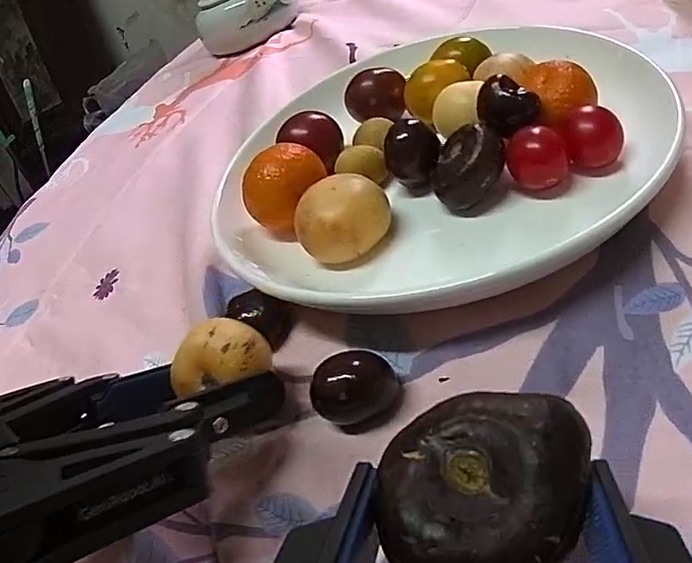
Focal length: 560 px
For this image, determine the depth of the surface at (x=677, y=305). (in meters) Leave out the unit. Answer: 0.188
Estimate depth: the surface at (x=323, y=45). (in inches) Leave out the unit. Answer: 21.2
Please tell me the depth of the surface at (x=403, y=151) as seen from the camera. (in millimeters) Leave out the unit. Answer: 273
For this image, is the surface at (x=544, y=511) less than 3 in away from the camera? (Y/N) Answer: N
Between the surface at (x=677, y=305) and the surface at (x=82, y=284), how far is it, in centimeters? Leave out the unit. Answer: 38.8
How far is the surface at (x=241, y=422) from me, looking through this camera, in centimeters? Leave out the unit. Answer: 18.7
